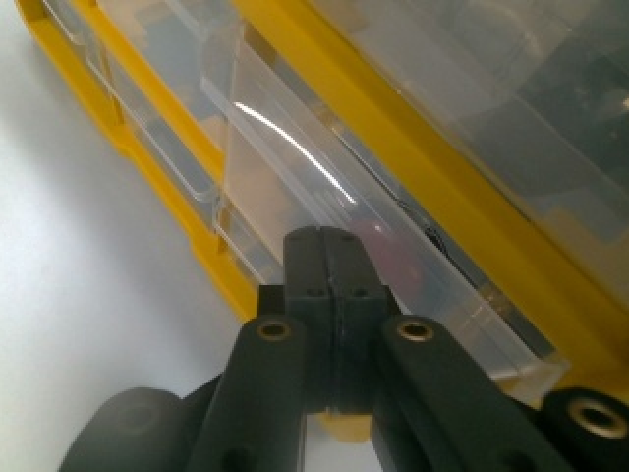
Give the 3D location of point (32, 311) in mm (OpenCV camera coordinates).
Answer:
(-175, 47, 252)

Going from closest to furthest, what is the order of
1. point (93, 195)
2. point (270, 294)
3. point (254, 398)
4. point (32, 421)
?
point (254, 398) < point (270, 294) < point (32, 421) < point (93, 195)

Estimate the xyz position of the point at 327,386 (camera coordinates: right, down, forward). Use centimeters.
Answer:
(0.2, 3.1, 8.8)

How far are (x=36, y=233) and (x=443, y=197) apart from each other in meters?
0.28

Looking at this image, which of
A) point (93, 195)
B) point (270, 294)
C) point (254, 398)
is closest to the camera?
point (254, 398)

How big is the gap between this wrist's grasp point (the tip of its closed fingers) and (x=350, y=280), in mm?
23

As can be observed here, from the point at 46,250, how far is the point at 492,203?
0.911 feet

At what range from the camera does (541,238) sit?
0.301ft

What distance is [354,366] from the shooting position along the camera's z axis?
0.09 metres

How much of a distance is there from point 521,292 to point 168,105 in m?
0.17

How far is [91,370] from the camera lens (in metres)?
0.25

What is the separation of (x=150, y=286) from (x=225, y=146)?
0.15 metres

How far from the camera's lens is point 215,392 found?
0.06m

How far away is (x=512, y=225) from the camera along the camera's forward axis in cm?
9.2

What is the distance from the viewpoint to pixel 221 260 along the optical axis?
27.0 centimetres

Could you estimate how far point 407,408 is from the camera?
6.6cm

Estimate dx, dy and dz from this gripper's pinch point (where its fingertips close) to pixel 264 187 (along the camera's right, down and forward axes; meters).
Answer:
(-0.020, -0.025, 0.052)

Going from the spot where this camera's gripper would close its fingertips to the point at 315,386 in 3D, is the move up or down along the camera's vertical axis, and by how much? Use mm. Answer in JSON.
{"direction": "down", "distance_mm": 24}

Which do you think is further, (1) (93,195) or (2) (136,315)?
(1) (93,195)

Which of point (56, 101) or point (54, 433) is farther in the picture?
point (56, 101)

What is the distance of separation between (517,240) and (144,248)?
25.0 centimetres

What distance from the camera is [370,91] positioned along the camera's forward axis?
0.10 metres

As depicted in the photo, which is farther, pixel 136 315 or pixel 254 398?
pixel 136 315

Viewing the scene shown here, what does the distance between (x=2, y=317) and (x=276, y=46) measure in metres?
0.26

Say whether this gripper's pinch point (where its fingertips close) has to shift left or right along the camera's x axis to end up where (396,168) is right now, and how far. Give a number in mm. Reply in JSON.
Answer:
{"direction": "right", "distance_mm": 19}

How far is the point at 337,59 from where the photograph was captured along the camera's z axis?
10.2 centimetres

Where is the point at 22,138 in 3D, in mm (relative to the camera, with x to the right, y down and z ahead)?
(-214, -72, 296)
